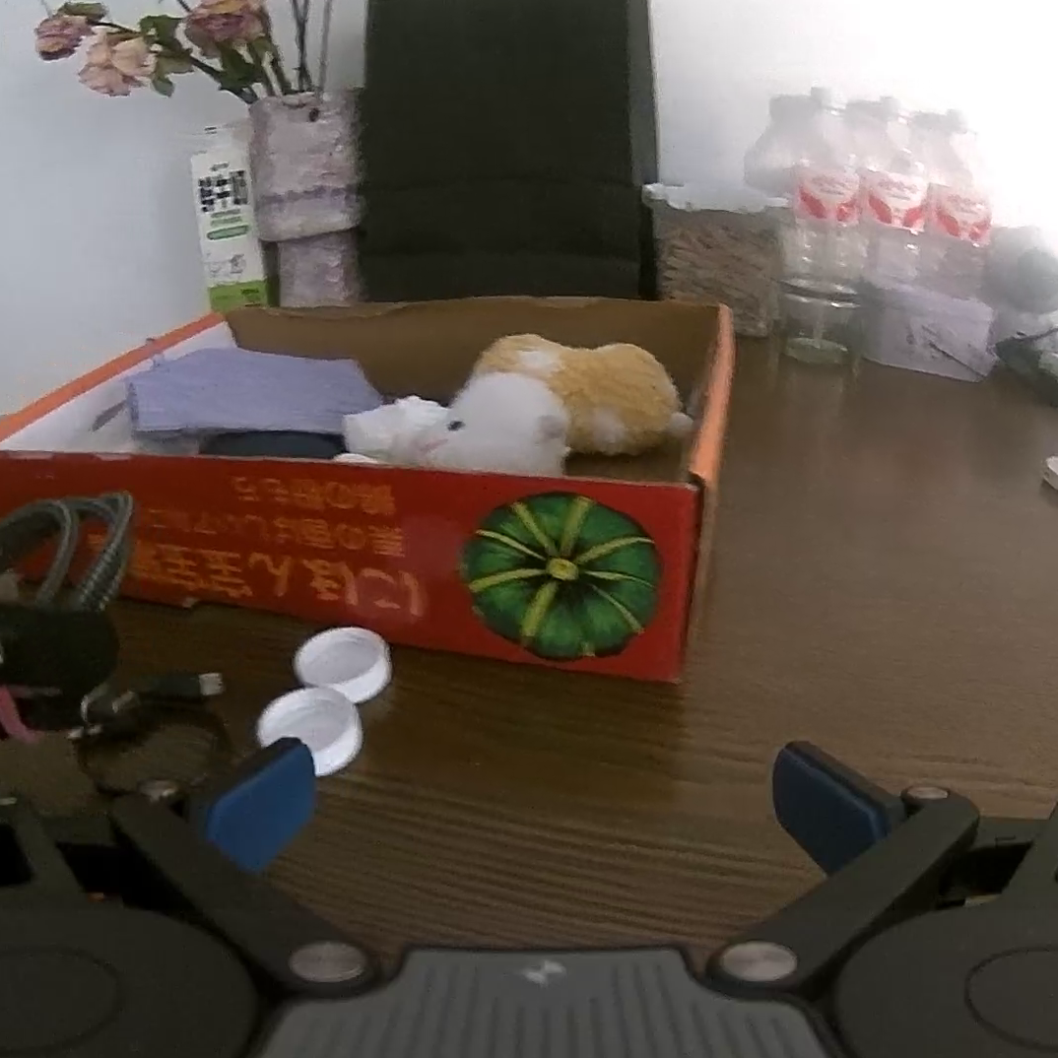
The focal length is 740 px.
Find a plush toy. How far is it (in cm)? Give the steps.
Position in the image: (619, 397)
Edge pixels: (577, 452), (587, 349)
Apparent span = √((587 − 577)² + (452 − 349)²) = 103 px
Actual span ≈ 5.1 cm
Depth = focal length × actual span / apparent span = 740 × 5.1 / 103 = 36.6 cm
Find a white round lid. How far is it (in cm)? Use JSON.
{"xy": [317, 717], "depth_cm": 21.2}
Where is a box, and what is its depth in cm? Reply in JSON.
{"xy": [399, 553], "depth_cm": 22.6}
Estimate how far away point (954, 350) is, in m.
0.500
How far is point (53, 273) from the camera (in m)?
0.887
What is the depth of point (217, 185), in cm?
64.8
